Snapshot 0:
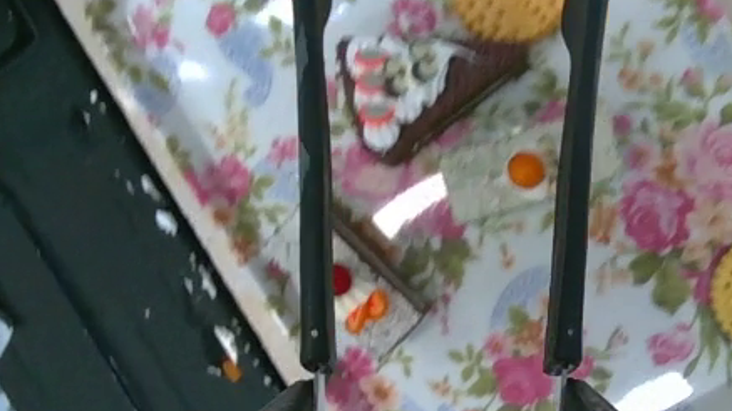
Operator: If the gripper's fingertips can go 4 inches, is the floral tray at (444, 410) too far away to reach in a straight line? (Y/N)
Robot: Y
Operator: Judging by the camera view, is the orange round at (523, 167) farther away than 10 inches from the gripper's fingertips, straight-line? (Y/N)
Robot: N
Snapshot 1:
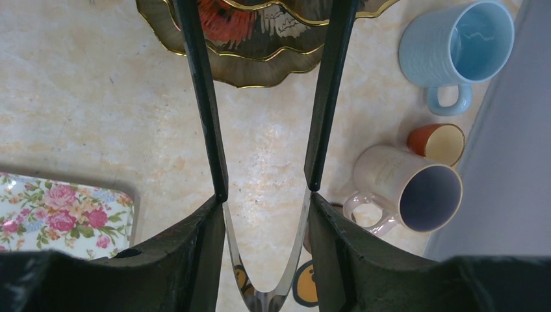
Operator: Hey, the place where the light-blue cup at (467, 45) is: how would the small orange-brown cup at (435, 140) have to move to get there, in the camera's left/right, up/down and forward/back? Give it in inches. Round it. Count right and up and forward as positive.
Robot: [2, 5, 0]
